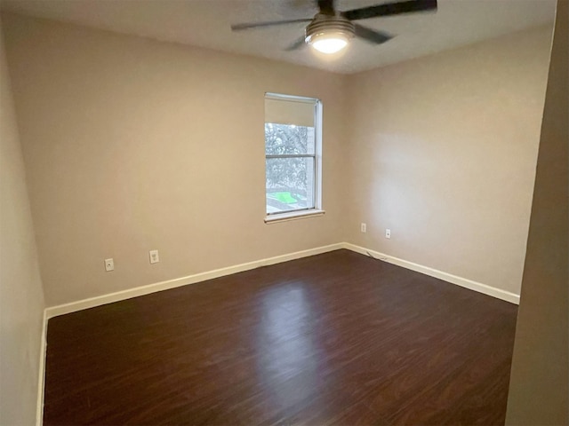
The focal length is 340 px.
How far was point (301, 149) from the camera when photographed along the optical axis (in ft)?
14.1

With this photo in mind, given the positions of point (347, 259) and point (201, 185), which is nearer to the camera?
point (201, 185)

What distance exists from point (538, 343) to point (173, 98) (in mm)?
3191

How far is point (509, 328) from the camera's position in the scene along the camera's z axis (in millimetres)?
2633

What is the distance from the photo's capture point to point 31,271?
7.34 feet

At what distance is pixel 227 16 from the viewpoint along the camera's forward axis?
2.47m

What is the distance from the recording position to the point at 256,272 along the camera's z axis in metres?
3.83

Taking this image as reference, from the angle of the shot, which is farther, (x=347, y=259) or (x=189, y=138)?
(x=347, y=259)

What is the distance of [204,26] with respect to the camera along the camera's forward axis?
105 inches

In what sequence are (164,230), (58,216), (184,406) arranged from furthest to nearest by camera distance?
(164,230), (58,216), (184,406)

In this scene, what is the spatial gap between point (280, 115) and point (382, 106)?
1.22 metres

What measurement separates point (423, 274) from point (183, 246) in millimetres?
2610

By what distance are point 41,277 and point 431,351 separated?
3.03 metres

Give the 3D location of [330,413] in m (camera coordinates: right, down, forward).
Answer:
(0.24, 1.06, 1.80)

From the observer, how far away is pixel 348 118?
4.45 metres

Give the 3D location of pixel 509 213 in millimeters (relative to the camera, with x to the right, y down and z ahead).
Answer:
(2016, 4, 3055)

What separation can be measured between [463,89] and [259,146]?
2.10 metres

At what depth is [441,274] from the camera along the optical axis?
3.66 metres

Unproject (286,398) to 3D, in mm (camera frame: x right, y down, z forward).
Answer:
(12, 1038, 1904)

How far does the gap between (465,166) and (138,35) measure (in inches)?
126

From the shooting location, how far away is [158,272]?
132 inches

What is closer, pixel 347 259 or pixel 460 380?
pixel 460 380

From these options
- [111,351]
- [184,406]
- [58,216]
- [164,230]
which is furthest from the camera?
[164,230]
